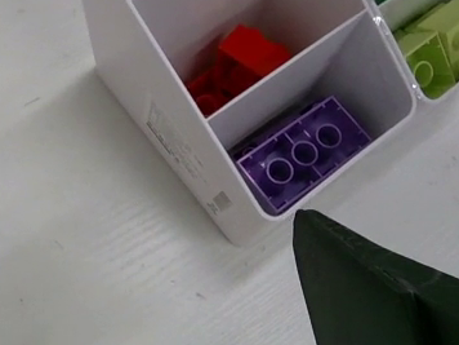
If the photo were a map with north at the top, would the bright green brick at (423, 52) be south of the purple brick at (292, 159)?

no

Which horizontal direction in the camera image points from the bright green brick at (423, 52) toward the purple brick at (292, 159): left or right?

left

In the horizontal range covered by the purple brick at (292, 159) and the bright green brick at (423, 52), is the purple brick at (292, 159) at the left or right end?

left

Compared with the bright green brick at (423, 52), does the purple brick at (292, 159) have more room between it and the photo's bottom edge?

no

